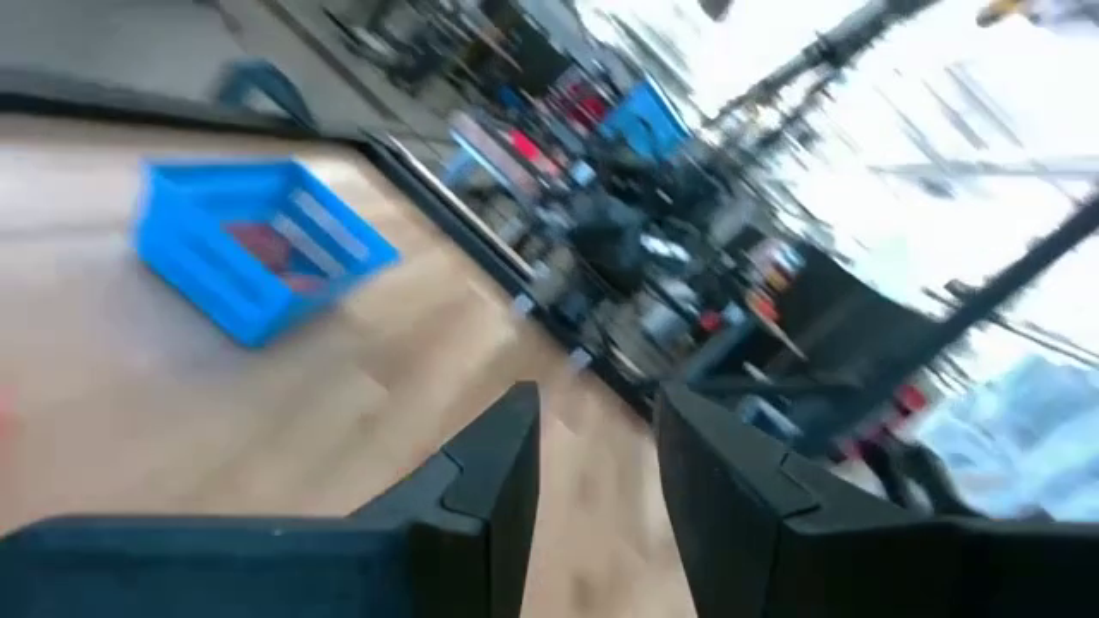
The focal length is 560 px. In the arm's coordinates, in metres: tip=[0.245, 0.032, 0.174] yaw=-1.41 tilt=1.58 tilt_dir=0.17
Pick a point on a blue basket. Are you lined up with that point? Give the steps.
Blue basket: pixel (280, 189)
Where the gripper would land if it went straight down: below the image
Gap right in the image ≈ -0.173 m
Gap up in the image ≈ 0.341 m
Image right, in the arm's axes = (cos(yaw), sin(yaw)) = (cos(-1.41), sin(-1.41)) = (0.160, -0.987)
Image up, in the arm's axes = (-sin(yaw), cos(yaw)) = (0.987, 0.160)
Move = gap right · image right + gap up · image up = -0.173 · (0.160, -0.987) + 0.341 · (0.987, 0.160) = (0.309, 0.225) m
Goal = tip + move = (0.245, 0.032) + (0.309, 0.225) = (0.554, 0.257) m
Distance to move = √(0.309² + 0.225²) = 0.382 m
Lined up (within 0.02 m)? 0.382 ≥ 0.02, so no
